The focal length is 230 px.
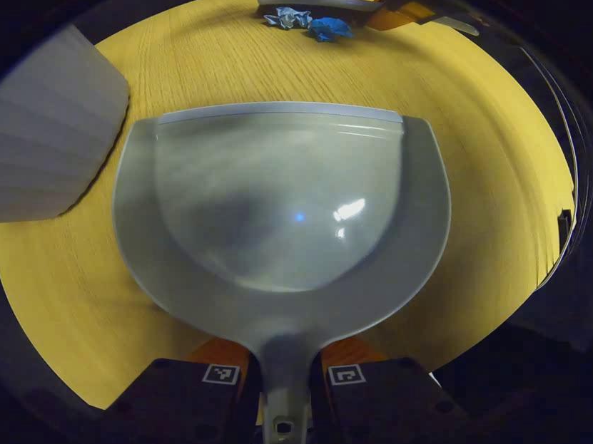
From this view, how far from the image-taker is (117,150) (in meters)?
0.134

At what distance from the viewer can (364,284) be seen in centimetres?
12.9

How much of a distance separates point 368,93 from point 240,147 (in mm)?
117

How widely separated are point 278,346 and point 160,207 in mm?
119

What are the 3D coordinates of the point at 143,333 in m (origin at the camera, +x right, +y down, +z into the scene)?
(-0.127, 0.104, 0.138)

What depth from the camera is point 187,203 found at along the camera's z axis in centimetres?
13.2

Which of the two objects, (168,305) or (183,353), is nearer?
(168,305)

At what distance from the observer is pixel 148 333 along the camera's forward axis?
5.43 inches

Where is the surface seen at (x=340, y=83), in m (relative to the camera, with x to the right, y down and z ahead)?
(0.037, -0.127, 0.151)

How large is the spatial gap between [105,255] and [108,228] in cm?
2.6

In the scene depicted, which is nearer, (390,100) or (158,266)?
(158,266)

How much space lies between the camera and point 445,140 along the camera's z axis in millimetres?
157

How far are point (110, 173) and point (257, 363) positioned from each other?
0.604 ft

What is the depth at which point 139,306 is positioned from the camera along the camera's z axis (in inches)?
5.42

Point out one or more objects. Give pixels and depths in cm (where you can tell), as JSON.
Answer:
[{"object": "ribbed grey garbage bin", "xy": [41, 132]}, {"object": "yellow wood-grain desktop", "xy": [468, 147]}, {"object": "broom", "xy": [319, 1]}, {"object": "darker blue paper wad", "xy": [331, 28]}, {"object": "grey dustpan", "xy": [283, 204], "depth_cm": 13.9}, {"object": "pale blue paper wad", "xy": [287, 18]}]

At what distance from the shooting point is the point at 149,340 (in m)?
0.138

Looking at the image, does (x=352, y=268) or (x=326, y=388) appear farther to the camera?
(x=352, y=268)

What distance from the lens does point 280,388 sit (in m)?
0.085
